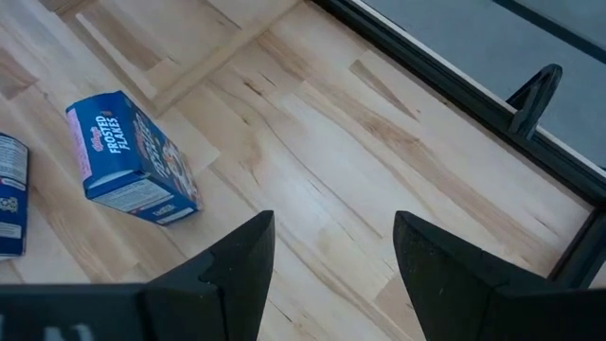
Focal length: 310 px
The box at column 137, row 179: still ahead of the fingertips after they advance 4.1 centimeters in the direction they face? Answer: Yes.
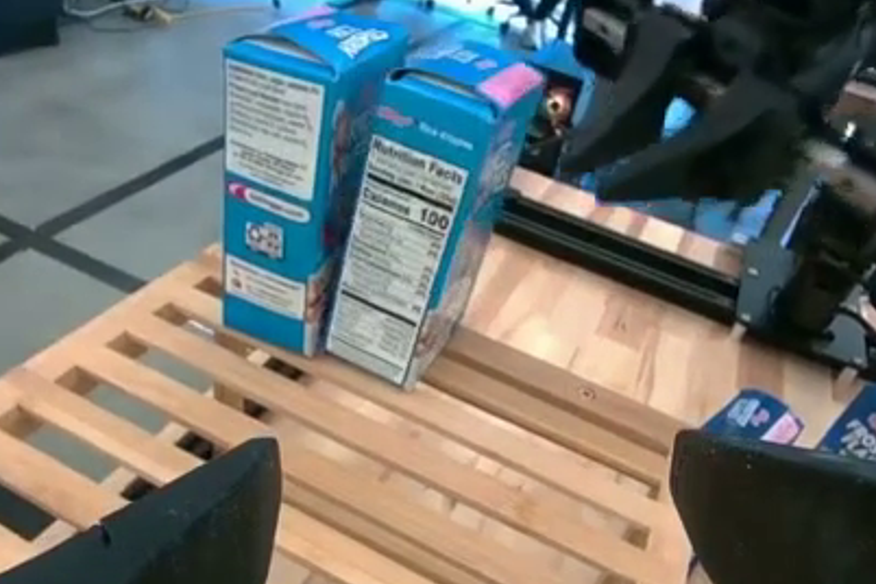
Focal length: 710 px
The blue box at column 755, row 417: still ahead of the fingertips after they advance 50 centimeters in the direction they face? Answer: No.
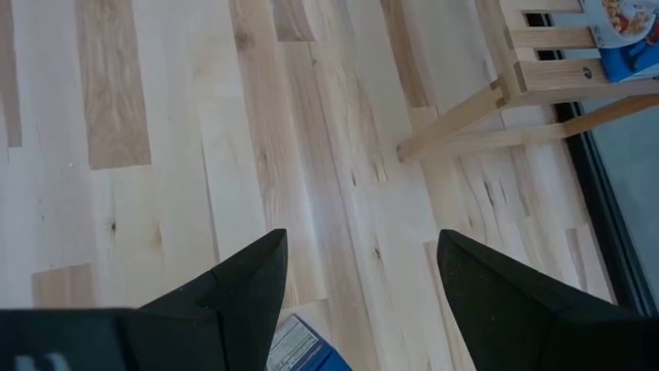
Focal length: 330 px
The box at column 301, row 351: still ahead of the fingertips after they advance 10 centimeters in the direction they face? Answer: No.
